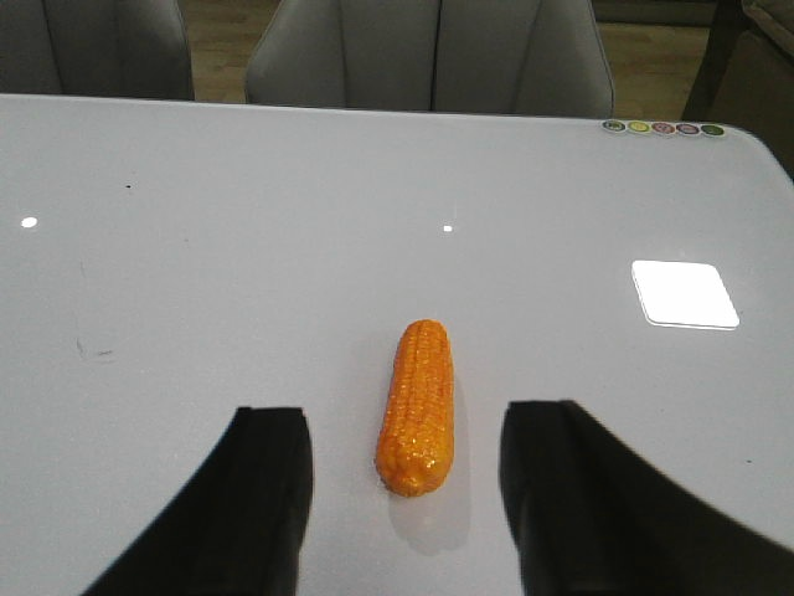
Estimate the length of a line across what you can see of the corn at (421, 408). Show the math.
Real span ≈ 4.0 cm
Edges: (389, 403), (453, 414)
Span in pixels = √((453 − 389)² + (414 − 403)²) = 65 px
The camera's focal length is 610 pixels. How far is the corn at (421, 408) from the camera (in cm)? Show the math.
Distance = focal length × real span ÷ span in pixels = 610 × 4.0 ÷ 65 = 37.5 cm
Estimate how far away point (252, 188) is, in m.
0.613
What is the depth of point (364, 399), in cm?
42.4
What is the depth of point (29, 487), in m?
0.369
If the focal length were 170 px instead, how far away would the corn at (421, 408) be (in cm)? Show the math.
Distance = focal length × real span ÷ span in pixels = 170 × 4.0 ÷ 65 = 10.5 cm
